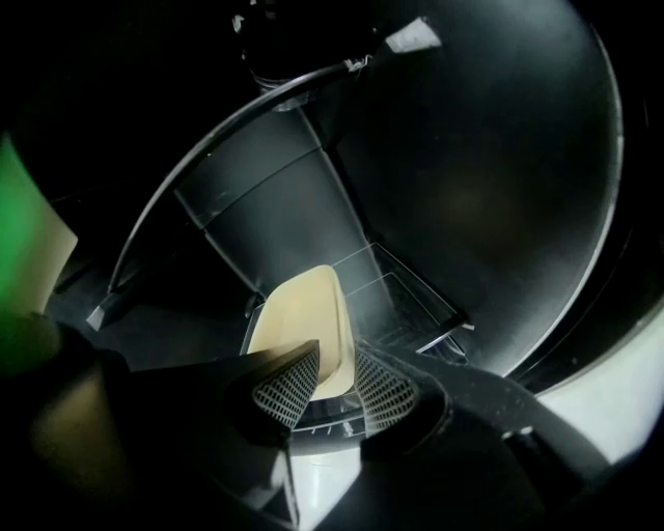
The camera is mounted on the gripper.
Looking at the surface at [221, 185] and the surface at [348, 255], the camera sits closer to the surface at [221, 185].
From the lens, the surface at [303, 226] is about 28.8 centimetres away.
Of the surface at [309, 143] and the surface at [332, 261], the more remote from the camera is the surface at [332, 261].
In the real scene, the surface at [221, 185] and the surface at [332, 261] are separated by 26.0 centimetres, point to point.
